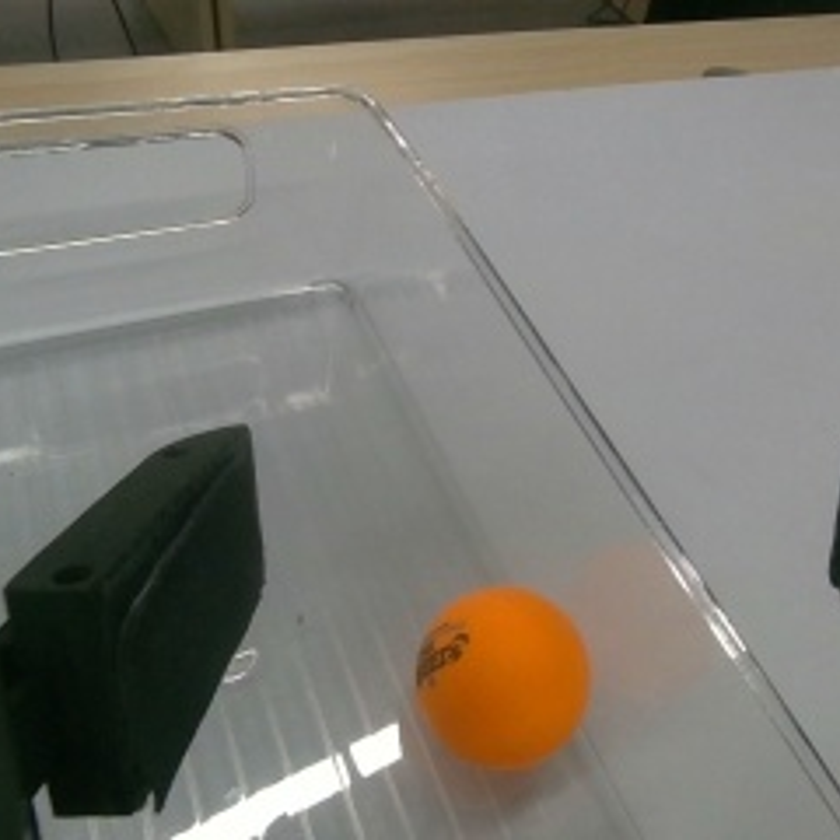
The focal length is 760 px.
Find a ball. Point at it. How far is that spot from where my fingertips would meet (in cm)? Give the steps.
Where the fingertips would meet: at (538, 470), depth: about 11.4 cm
Ball: at (502, 677), depth: about 16.4 cm
Ahead = object depth - fingertip depth = 16.4 - 11.4 = 5.0 cm
Right of the fingertips: about -0.3 cm
Down from the fingertips: about 4.8 cm
Straight-line distance = sqrt(ahead^2 + right^2 + down^2) = sqrt(5.0^2 + (-0.3)^2 + 4.8^2) = 6.9 cm
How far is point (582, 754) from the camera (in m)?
0.194
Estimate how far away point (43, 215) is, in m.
0.281
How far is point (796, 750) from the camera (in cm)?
12.4
